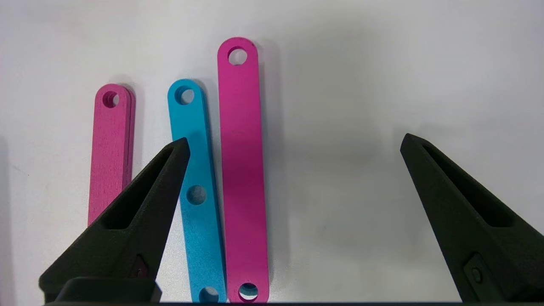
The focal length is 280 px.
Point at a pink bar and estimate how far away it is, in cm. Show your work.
Location: (246, 252)
Edges: (222, 171), (262, 169)
Size in the image = √((262 − 222)² + (171 − 169)²) = 40 px
Real size ≈ 2.0 cm
Distance from the camera = focal length × real size ÷ size in the image = 280 × 2.0 ÷ 40 = 14.0 cm
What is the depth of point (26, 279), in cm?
15.0
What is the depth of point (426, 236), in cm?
13.5
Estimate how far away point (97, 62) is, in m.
0.15
